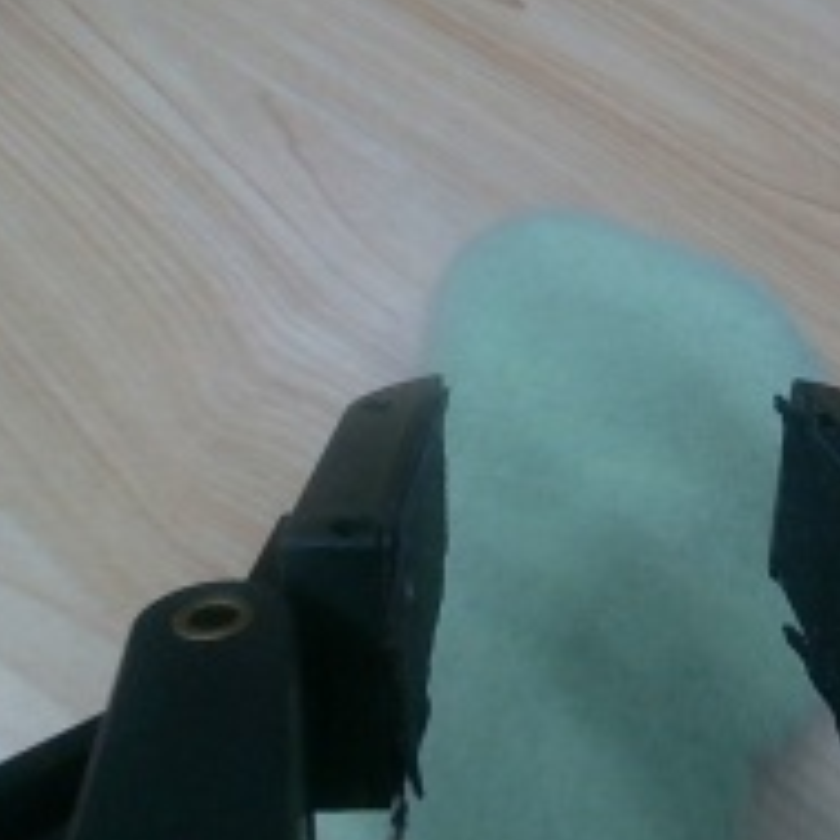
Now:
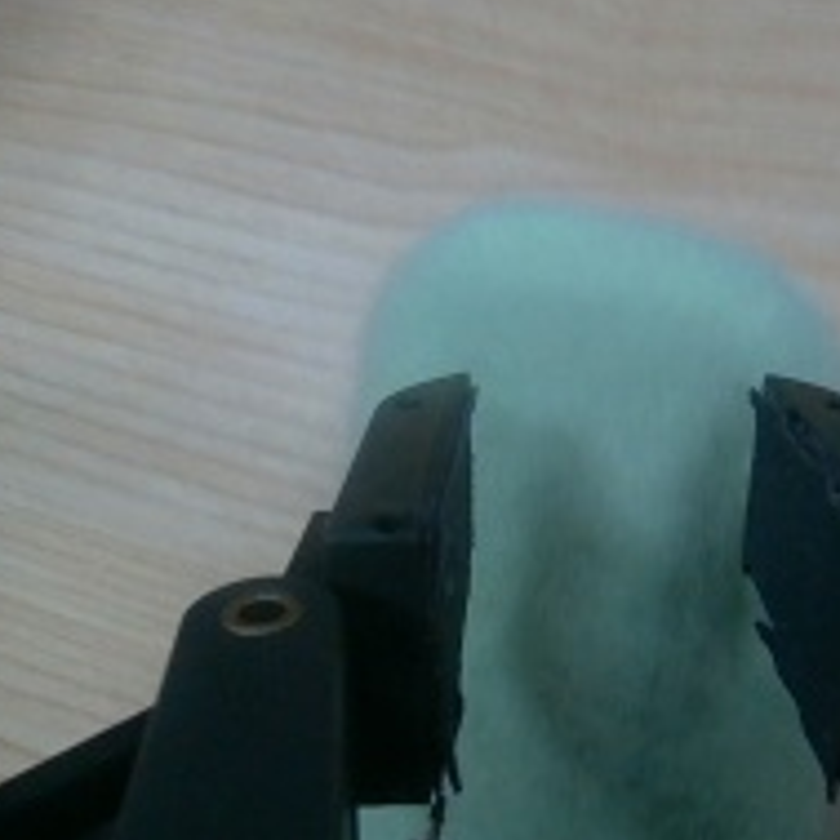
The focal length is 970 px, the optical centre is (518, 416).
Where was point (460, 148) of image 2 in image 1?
out of view
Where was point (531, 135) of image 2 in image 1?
[47, 516]
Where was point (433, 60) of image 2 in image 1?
[17, 376]
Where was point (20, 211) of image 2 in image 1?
out of view
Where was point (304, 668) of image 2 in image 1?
on the gripper
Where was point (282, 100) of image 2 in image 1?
out of view
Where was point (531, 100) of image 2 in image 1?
[73, 471]
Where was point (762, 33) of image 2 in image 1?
hidden
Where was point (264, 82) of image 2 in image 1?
out of view
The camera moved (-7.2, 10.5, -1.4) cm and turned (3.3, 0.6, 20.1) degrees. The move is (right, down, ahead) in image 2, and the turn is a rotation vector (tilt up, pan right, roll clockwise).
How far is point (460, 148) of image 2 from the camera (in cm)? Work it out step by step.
Match in image 1: out of view, so can't triangulate
Depth ≈ 17.6 cm
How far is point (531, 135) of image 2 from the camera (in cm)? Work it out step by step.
Match in image 1: (47, 516)
Lens distortion: small
Corrected for the turn = (47, 516) rotated by (-3.3, -0.6, -20.1) degrees = (103, 733)
Disparity in y = 733 - 135 = 598 px
Pixels from centre = 733 - 416 = 317 px
Depth = (focal length · move down - pixels from centre · move ahead) / disparity = (970 · 10.5 - 317 · (-1.4)) / 598 = (10185 - (-443.8)) / 598 = 10628.8 / 598 = 17.8 cm
